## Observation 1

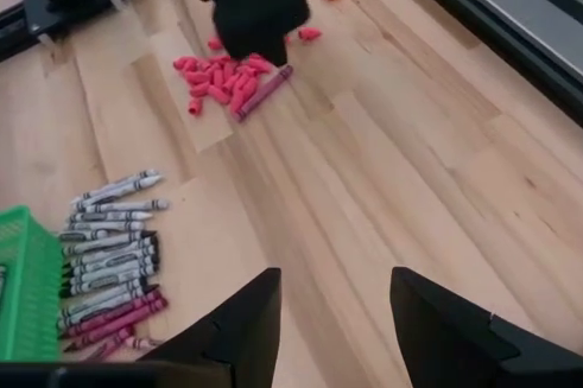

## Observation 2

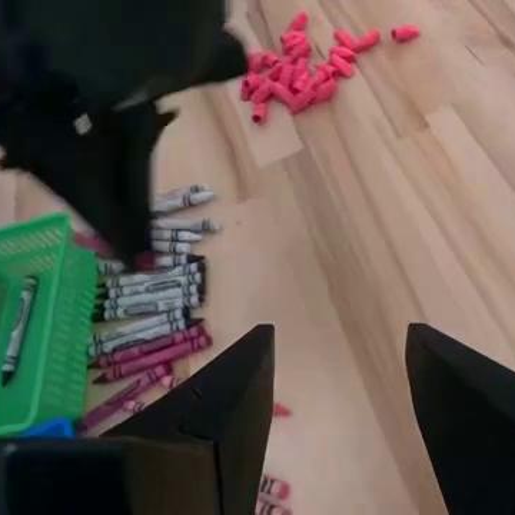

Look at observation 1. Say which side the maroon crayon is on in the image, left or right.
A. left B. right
A
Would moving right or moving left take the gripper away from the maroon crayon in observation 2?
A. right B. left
A
